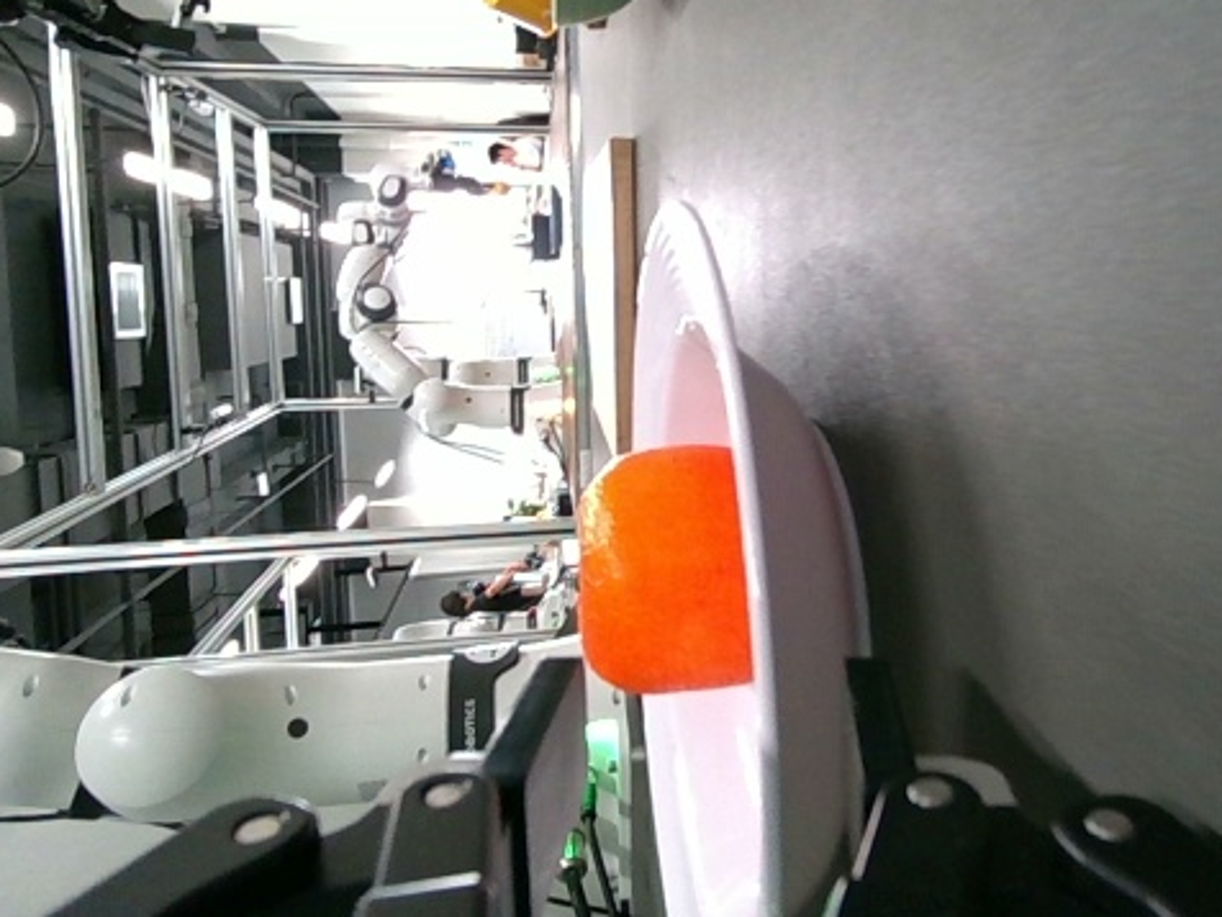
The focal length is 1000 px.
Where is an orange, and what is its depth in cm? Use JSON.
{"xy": [666, 566], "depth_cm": 21.7}
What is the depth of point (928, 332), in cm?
18.1
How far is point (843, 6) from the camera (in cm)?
22.3
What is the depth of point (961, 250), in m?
0.165
